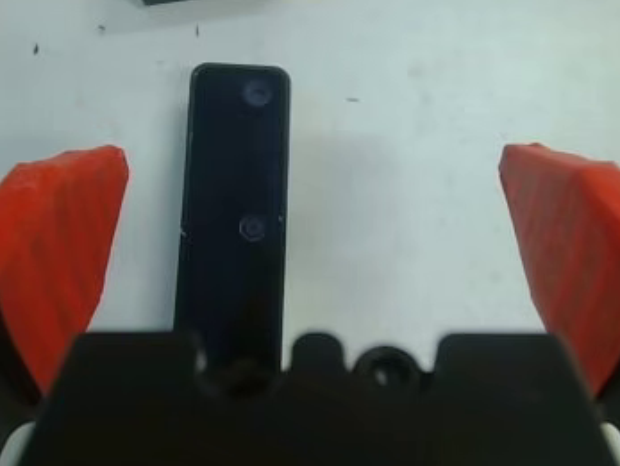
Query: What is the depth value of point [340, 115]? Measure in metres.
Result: 0.158 m, roughly.
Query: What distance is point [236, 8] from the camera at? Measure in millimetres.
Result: Somewhere near 159 mm.
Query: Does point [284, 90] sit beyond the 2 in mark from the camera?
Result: yes
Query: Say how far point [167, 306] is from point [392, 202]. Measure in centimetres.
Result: Straight line: 7.1 cm.
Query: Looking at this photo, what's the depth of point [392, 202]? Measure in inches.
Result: Maybe 6.2 in.
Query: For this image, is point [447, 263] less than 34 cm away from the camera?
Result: yes
